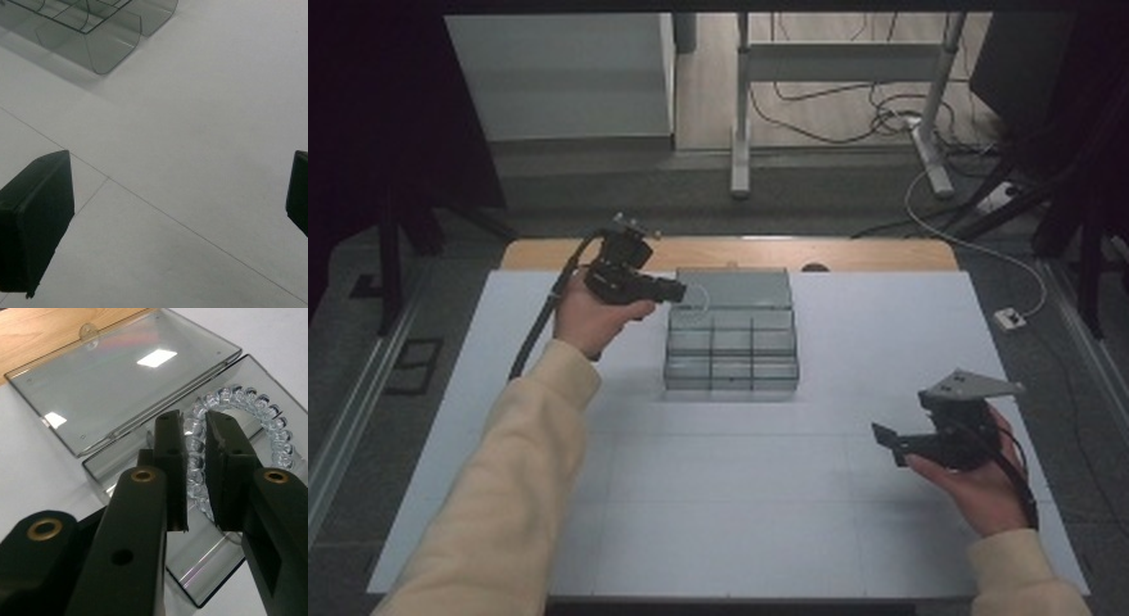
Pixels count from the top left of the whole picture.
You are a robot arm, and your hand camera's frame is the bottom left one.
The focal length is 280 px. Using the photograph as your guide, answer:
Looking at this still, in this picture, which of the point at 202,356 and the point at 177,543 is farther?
the point at 202,356

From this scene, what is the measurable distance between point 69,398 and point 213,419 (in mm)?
182

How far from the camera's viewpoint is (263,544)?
0.078 metres

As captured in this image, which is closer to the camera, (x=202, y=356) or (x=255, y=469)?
(x=255, y=469)

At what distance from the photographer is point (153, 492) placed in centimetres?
7.4

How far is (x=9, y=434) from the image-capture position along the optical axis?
242 mm

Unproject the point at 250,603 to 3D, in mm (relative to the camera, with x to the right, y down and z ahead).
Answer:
(77, 113, 215)

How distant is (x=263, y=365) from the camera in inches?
12.07

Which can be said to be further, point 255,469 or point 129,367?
point 129,367

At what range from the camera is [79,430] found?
0.819 ft

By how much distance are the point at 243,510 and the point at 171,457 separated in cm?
2.9

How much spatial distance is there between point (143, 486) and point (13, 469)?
0.626ft

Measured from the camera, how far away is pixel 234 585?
0.218 meters

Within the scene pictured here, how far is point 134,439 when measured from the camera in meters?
0.230

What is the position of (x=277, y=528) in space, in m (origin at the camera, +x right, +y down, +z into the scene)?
(0.029, 0.015, 0.062)

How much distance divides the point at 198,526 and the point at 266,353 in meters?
0.219

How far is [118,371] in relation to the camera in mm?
278
